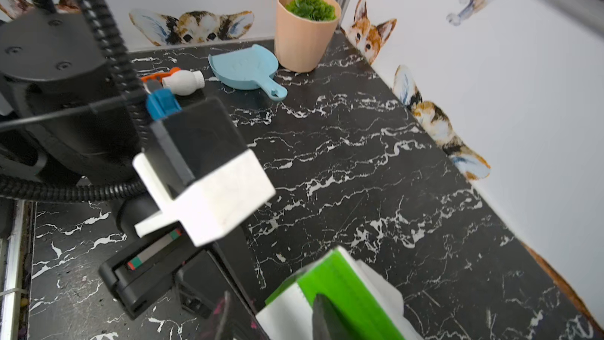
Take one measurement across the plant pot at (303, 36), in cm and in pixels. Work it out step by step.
Physical span ~ 12.0 cm
Opposite edges: (275, 28), (334, 30)
Span in the image = sqrt((334 - 275)**2 + (30 - 28)**2) = 59 px
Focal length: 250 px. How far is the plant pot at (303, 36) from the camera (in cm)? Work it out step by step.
Depth = focal length * physical span / span in the image = 250 * 12.0 / 59 = 50.8 cm
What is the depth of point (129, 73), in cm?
10.4
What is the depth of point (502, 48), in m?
0.421
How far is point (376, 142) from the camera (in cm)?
49.6
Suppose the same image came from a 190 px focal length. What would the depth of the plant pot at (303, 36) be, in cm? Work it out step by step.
Depth = focal length * physical span / span in the image = 190 * 12.0 / 59 = 38.6 cm
